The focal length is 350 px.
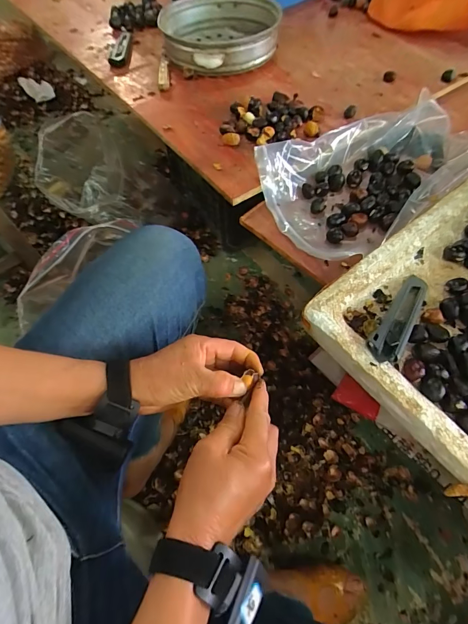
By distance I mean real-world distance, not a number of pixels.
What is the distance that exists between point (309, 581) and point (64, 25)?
1.231 metres

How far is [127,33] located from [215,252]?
0.529 m

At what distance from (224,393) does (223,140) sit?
423 mm

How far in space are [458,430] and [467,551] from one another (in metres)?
0.476

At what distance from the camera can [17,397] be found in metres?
0.301

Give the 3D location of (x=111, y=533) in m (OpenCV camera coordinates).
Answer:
(-0.120, 0.216, 0.341)

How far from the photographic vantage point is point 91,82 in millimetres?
1476

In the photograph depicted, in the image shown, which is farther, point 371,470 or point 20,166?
point 20,166

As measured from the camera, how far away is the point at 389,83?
2.169ft

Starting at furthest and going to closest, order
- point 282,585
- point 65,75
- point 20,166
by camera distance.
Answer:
point 65,75
point 20,166
point 282,585

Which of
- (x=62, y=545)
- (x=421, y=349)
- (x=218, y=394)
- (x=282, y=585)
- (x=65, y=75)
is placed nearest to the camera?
(x=62, y=545)

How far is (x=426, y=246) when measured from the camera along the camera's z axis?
45.3 centimetres

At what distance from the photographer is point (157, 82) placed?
25.95 inches

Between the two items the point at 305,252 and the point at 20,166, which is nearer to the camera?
the point at 305,252

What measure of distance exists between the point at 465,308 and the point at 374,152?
1.019 feet

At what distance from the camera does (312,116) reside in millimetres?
590

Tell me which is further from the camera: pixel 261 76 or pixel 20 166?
pixel 20 166

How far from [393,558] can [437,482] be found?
6.29 inches

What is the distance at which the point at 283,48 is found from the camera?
721 millimetres

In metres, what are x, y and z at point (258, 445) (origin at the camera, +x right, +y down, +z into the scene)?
(0.020, 0.111, 0.291)

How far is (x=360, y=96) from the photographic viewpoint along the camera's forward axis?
653 millimetres

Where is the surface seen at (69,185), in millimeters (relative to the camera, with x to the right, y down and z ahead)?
(-491, -379, 1043)

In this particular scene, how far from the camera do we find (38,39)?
1474mm
